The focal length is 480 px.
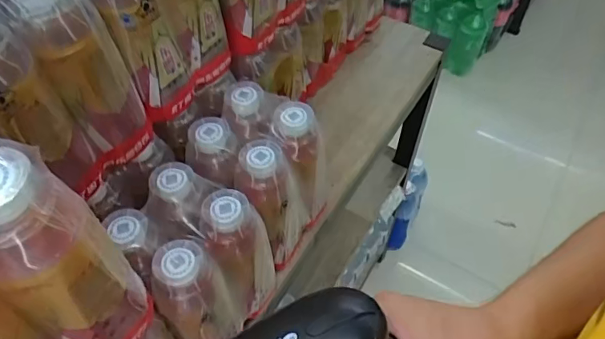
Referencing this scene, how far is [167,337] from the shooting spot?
17.18 inches

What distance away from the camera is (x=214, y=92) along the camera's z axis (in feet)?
1.90

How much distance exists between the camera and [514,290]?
347 millimetres

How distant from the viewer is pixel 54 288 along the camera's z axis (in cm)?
25.7

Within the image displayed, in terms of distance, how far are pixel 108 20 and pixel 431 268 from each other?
5.206 feet

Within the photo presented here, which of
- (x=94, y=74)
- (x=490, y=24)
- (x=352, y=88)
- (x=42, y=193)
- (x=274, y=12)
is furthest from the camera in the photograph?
(x=490, y=24)

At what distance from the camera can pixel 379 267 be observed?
5.736 ft

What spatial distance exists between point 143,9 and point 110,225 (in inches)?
7.56

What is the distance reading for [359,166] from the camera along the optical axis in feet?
2.31

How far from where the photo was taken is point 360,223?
1070 mm

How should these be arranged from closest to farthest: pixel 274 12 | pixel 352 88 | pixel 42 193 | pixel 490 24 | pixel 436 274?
pixel 42 193, pixel 274 12, pixel 352 88, pixel 436 274, pixel 490 24

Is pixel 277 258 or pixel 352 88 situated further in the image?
pixel 352 88

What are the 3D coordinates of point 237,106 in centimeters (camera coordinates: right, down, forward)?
(-7.2, -7.0, 52.5)

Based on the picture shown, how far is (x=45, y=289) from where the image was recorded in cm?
25.4

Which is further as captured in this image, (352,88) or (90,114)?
(352,88)

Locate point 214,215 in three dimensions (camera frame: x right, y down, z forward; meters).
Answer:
(-0.080, 0.042, 0.432)

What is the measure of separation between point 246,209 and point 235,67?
228 millimetres

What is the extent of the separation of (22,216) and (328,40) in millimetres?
624

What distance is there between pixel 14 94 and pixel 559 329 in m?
0.42

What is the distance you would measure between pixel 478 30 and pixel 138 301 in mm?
2115

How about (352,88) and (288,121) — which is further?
(352,88)

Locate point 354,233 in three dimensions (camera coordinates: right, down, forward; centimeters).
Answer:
(11.5, 14.2, 105.0)

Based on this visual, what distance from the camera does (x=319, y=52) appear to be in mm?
767
